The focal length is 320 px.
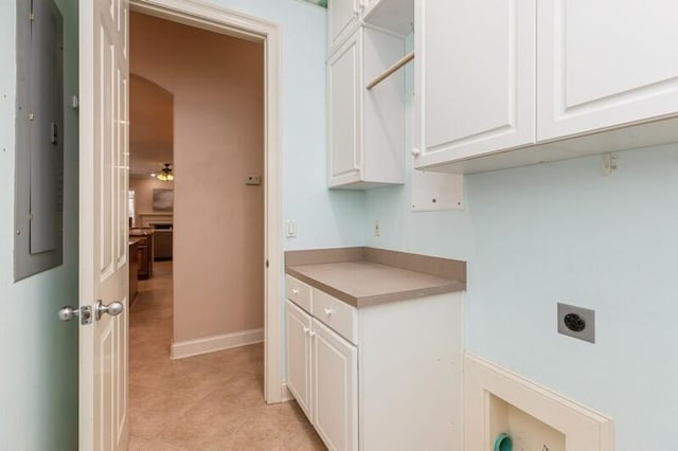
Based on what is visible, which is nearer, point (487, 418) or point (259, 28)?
point (487, 418)

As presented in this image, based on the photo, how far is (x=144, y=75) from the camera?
273 cm

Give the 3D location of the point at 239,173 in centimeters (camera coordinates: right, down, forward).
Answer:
(-94, -50, 306)

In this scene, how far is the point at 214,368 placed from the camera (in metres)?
2.59

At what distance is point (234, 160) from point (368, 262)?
167cm

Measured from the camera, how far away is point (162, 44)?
277cm

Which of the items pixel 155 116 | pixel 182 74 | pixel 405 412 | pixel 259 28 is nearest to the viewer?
pixel 405 412

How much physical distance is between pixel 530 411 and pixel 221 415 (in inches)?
66.2

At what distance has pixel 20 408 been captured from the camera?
0.86 m

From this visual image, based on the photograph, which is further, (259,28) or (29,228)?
(259,28)

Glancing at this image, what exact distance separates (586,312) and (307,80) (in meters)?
1.97

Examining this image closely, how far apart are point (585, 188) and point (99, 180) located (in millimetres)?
1592

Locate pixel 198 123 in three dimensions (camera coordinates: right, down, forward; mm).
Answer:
(-1256, -915, 2873)

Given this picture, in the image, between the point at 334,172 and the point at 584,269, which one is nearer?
the point at 584,269

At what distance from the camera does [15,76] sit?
854 millimetres

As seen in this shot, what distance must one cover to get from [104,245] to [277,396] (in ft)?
4.88

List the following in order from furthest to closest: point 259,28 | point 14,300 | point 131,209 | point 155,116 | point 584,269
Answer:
point 131,209 > point 155,116 > point 259,28 > point 584,269 > point 14,300

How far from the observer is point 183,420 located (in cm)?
191

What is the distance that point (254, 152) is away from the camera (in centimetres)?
312

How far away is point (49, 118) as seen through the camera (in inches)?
41.7

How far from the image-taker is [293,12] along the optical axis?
213 centimetres

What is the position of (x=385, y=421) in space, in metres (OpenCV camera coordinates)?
(0.19, 0.80, 1.30)

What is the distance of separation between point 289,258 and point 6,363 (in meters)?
1.41
